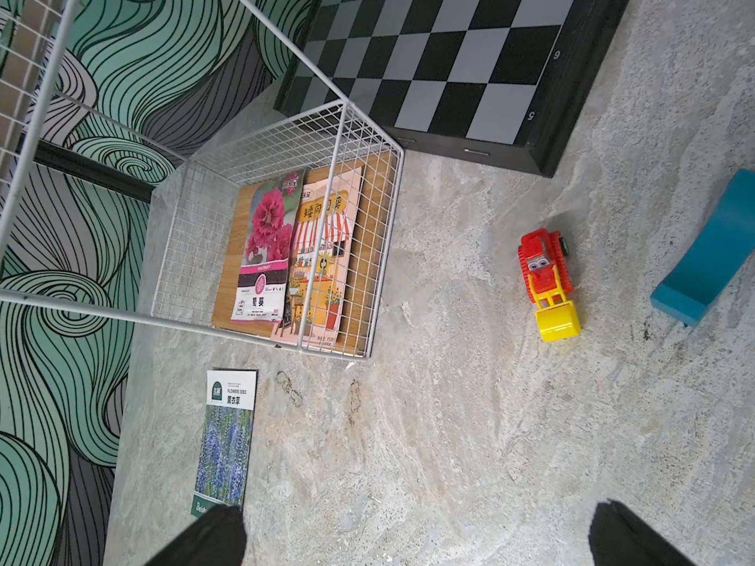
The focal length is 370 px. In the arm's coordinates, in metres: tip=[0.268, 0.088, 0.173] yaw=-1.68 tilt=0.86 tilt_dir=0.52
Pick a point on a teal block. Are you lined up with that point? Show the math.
Teal block: at (754, 199)
Going straight down, the gripper lands at: (562, 448)
Offset right in the picture ≈ 0.108 m
Offset up in the picture ≈ 0.126 m
Picture right, in the arm's axes = (cos(yaw), sin(yaw)) = (cos(-1.68), sin(-1.68)) = (-0.109, -0.994)
Picture up, in the arm's axes = (-sin(yaw), cos(yaw)) = (0.994, -0.109)
Move = offset right × picture right + offset up × picture up = 0.108 × (-0.109, -0.994) + 0.126 × (0.994, -0.109) = (0.113, -0.121) m
Goal = tip + move = (0.268, 0.088) + (0.113, -0.121) = (0.381, -0.033) m
Length of the move = √(0.113² + (-0.121)²) = 0.166 m
Lined up (within 0.02 m)? 0.166 ≥ 0.02, so no
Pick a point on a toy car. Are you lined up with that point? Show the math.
Toy car: at (543, 252)
Going straight down, the gripper lands at: (562, 448)
Offset right in the picture ≈ 0.002 m
Offset up in the picture ≈ 0.119 m
Picture right, in the arm's axes = (cos(yaw), sin(yaw)) = (cos(-1.68), sin(-1.68)) = (-0.109, -0.994)
Picture up, in the arm's axes = (-sin(yaw), cos(yaw)) = (0.994, -0.109)
Move = offset right × picture right + offset up × picture up = 0.002 × (-0.109, -0.994) + 0.119 × (0.994, -0.109) = (0.118, -0.015) m
Goal = tip + move = (0.268, 0.088) + (0.118, -0.015) = (0.386, 0.073) m
Length of the move = √(0.118² + (-0.015)²) = 0.119 m
Lined up (within 0.02 m)? 0.119 ≥ 0.02, so no
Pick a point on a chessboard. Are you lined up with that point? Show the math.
Chessboard: at (467, 70)
Going straight down, the gripper lands at: (562, 448)
Offset right in the picture ≈ -0.044 m
Offset up in the picture ≈ 0.269 m
Picture right, in the arm's axes = (cos(yaw), sin(yaw)) = (cos(-1.68), sin(-1.68)) = (-0.109, -0.994)
Picture up, in the arm's axes = (-sin(yaw), cos(yaw)) = (0.994, -0.109)
Move = offset right × picture right + offset up × picture up = -0.044 × (-0.109, -0.994) + 0.269 × (0.994, -0.109) = (0.272, 0.014) m
Goal = tip + move = (0.268, 0.088) + (0.272, 0.014) = (0.540, 0.102) m
Length of the move = √(0.272² + 0.014²) = 0.272 m
Lined up (within 0.02 m)? 0.272 ≥ 0.02, so no
